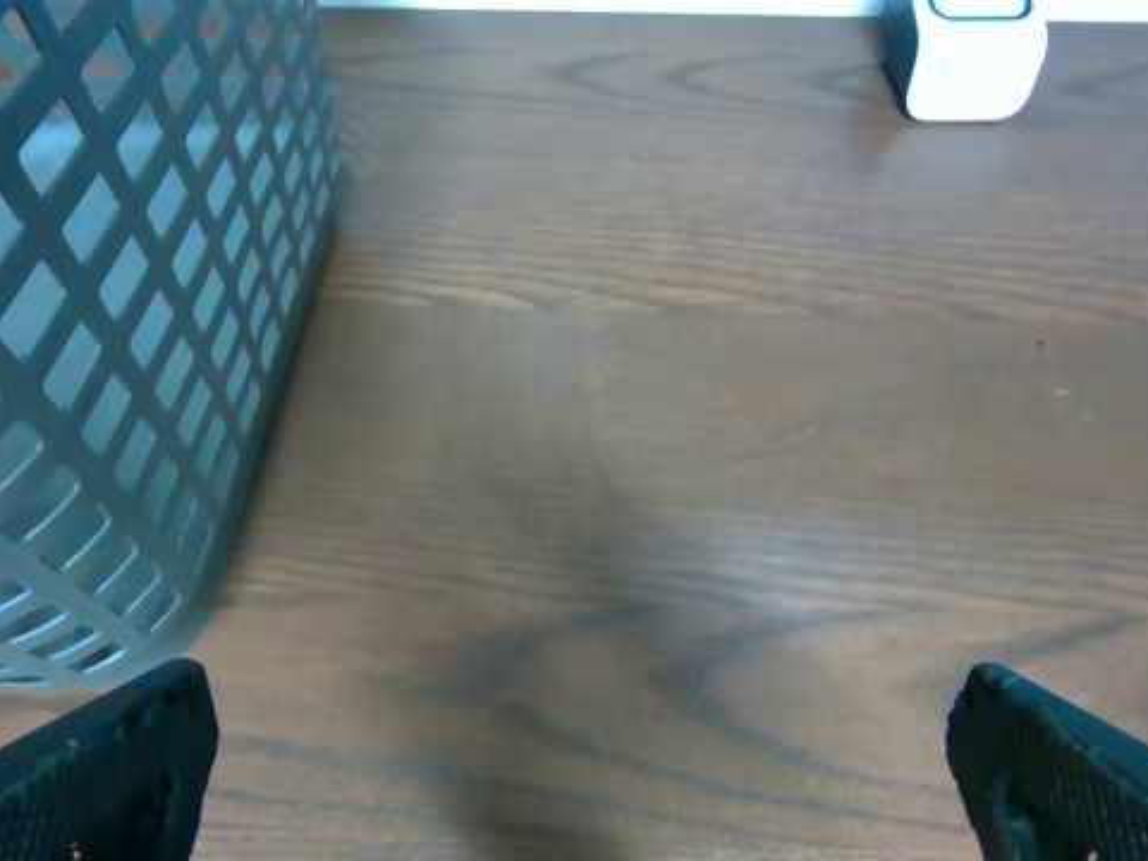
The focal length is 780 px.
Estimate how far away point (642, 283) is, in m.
0.463
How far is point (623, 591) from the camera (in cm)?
35.2
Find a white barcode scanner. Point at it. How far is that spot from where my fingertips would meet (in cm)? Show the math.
Where the fingertips would meet: pixel (570, 706), depth ≈ 9.5 cm
White barcode scanner: pixel (962, 46), depth ≈ 51.1 cm
Ahead = object depth - fingertip depth = 51.1 - 9.5 = 41.6 cm
Right of the fingertips ≈ 25.6 cm
Down from the fingertips ≈ -29.0 cm
Straight-line distance = sqrt(ahead^2 + right^2 + down^2) = sqrt(41.6^2 + 25.6^2 + (-29.0)^2) = 56.8 cm
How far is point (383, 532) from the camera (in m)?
0.367
